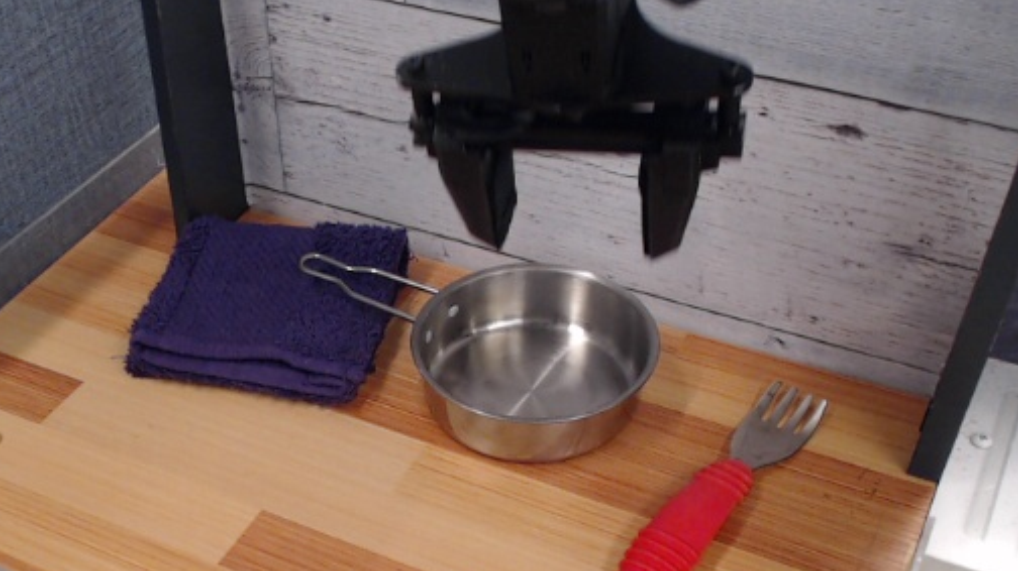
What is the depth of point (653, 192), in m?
0.369
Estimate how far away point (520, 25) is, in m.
0.330
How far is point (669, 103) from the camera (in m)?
0.345
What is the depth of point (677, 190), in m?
0.366
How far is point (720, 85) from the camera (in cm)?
34.2
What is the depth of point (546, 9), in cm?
32.3
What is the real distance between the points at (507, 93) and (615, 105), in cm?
3.1
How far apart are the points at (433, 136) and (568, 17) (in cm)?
7.1
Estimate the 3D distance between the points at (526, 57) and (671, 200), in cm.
6.5
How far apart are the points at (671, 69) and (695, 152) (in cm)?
2.4
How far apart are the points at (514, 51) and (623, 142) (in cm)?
4.8
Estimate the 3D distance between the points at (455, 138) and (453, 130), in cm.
0.3
